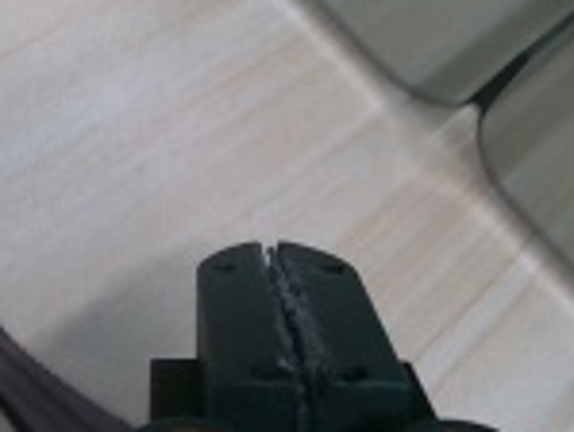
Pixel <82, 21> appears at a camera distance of 14 centimetres.
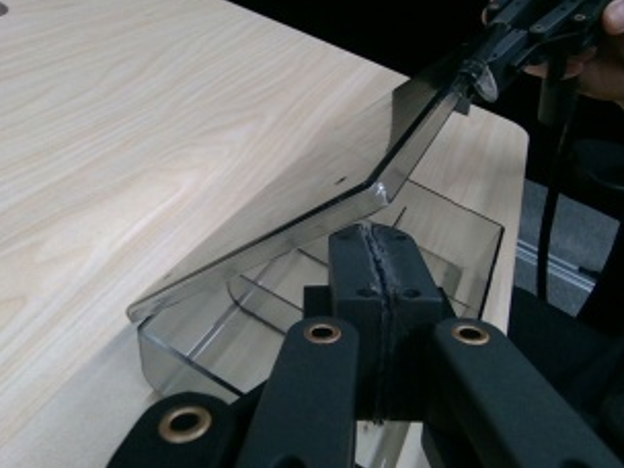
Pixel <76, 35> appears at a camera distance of 42 centimetres.
